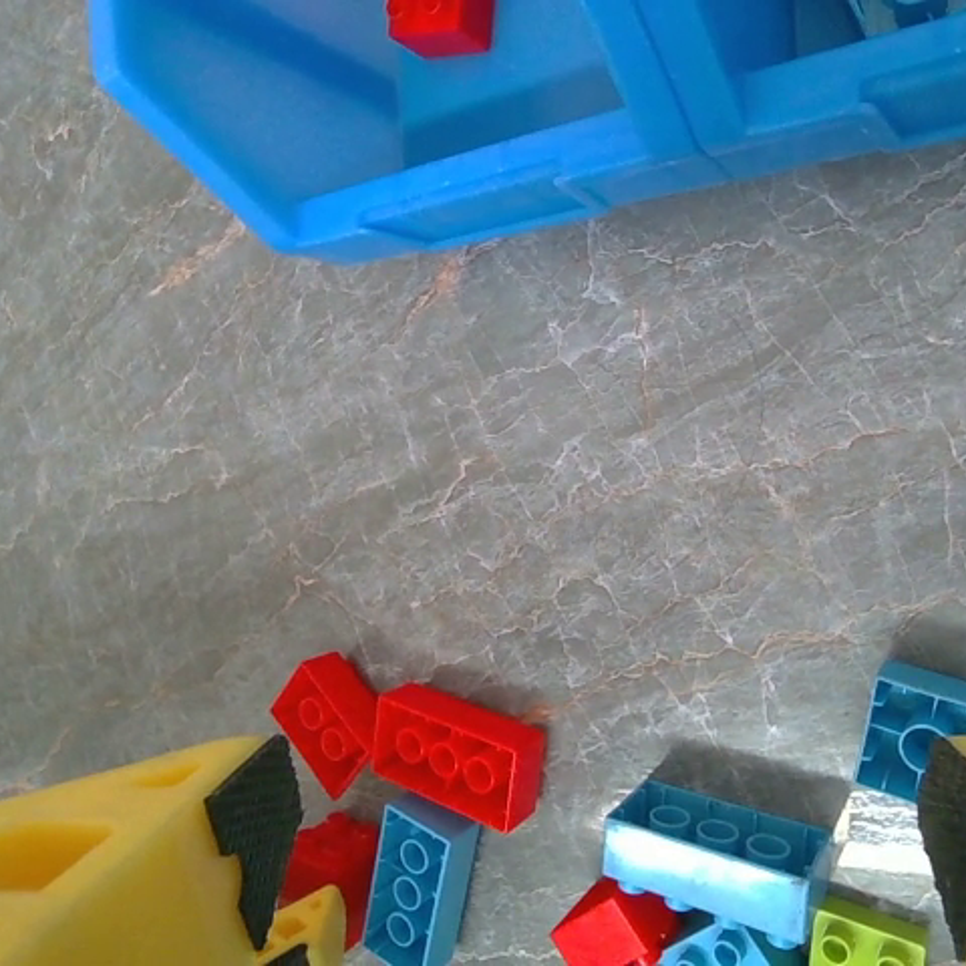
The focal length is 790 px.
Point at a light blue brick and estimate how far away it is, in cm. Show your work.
Pixel: (427, 844)
Edge pixels: (374, 874), (465, 892)
Size in pixels = √((465 - 374)² + (892 - 874)²) = 93 px
Actual size ≈ 3.7 cm
Distance from the camera = focal length · actual size / size in pixels = 790 · 3.7 / 93 = 31.4 cm
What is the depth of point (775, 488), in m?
0.24
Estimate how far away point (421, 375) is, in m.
0.31
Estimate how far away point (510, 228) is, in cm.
25.5
